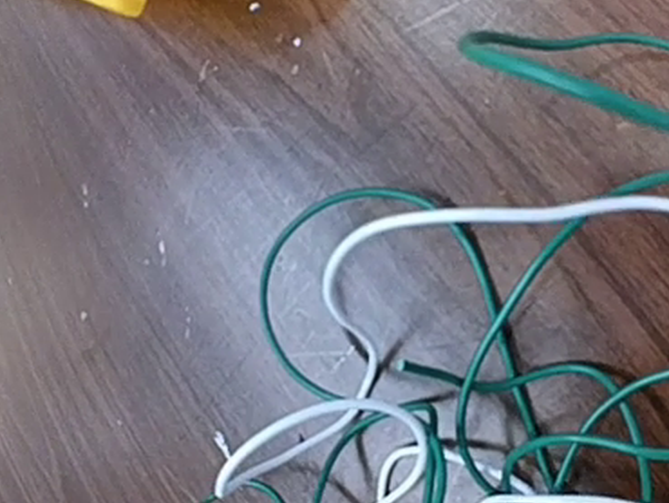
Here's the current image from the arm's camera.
The depth of the surface at (651, 467) is 10 centimeters.
Seen from the camera, the surface at (480, 64) lies at a depth of 13 centimeters.
Looking through the camera, the surface at (109, 140) is about 20 centimeters away.
